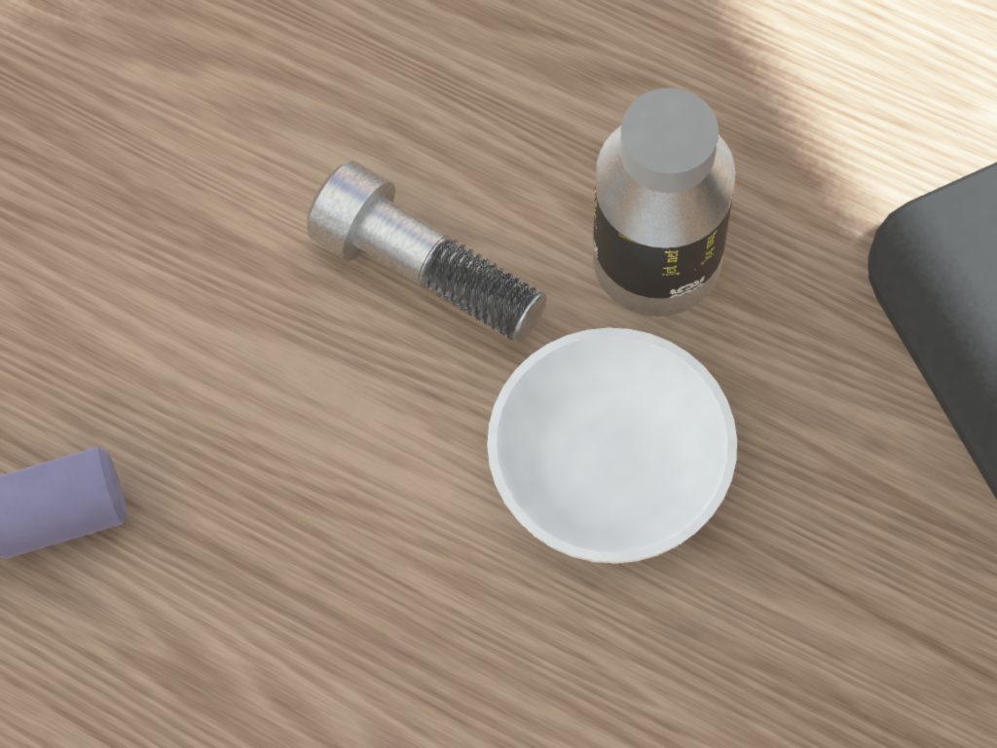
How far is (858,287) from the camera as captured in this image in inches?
29.82

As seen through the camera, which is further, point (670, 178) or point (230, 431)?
point (230, 431)

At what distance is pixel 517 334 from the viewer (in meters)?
0.73

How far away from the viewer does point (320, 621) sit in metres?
0.72

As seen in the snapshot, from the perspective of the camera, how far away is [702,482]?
722 millimetres

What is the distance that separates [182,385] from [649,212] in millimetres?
174

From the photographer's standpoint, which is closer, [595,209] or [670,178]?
[670,178]

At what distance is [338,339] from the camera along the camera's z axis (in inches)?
29.71

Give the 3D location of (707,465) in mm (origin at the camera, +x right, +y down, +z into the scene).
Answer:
(69, 30, 723)

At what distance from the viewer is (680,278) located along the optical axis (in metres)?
0.73

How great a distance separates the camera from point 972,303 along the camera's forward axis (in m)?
0.74

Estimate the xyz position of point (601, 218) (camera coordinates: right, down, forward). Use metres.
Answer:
(0.033, -0.050, 0.716)

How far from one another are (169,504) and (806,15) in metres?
0.29

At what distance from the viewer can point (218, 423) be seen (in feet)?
2.44

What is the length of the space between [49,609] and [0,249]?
133 millimetres

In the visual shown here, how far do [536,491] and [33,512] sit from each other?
0.16m
